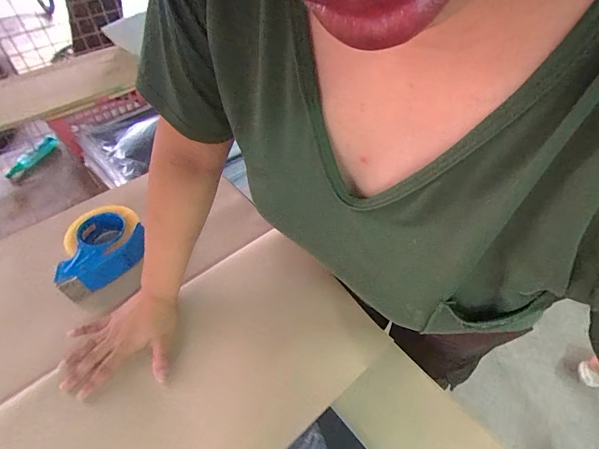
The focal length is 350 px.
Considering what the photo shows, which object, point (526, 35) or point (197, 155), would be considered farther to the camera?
point (197, 155)

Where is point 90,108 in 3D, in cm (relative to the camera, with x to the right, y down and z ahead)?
(-75.8, -42.2, 126.9)

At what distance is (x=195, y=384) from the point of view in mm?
489

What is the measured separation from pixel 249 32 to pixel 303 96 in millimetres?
55

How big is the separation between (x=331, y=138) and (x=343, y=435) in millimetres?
374

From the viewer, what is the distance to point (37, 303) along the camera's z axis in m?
0.68

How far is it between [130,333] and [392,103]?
1.546ft

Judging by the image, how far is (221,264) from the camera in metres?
0.59

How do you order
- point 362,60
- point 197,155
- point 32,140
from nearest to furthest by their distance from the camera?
1. point 362,60
2. point 197,155
3. point 32,140

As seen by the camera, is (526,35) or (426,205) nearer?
(526,35)

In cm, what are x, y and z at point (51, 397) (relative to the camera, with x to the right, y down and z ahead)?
(-33.1, 23.1, 46.7)

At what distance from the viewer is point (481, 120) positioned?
0.580 ft

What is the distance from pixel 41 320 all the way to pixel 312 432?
572 mm

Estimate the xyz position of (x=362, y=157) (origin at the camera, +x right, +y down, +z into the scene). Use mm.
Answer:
(45, -48, 251)

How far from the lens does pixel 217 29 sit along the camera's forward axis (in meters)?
0.25

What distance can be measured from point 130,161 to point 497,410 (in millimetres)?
1419

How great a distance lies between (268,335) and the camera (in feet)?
1.79

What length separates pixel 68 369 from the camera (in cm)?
47.9

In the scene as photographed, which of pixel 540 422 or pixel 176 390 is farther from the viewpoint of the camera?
pixel 540 422

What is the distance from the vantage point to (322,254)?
315mm

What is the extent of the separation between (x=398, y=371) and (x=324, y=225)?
345 mm

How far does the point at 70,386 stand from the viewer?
47.0cm

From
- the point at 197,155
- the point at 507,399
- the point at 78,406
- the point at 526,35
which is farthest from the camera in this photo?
the point at 507,399
